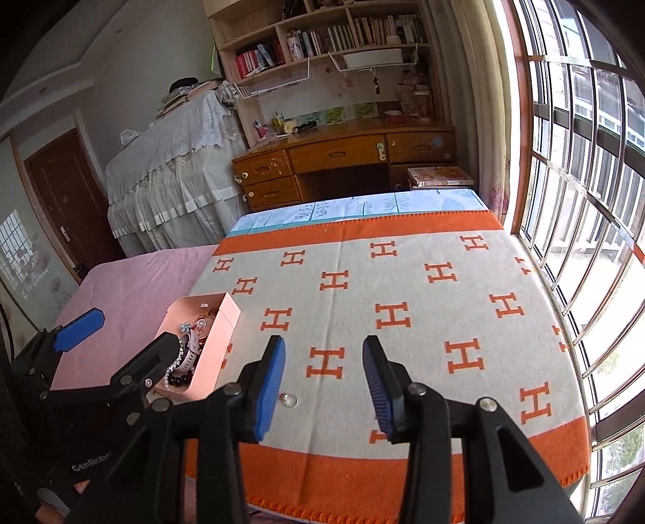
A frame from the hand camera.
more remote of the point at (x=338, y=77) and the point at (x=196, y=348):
the point at (x=338, y=77)
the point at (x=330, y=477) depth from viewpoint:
7.5 inches
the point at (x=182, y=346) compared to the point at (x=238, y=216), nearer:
the point at (x=182, y=346)
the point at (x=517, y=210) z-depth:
30.5 inches
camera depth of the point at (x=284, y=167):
47.2 inches
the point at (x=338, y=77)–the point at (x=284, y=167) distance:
30.3 inches
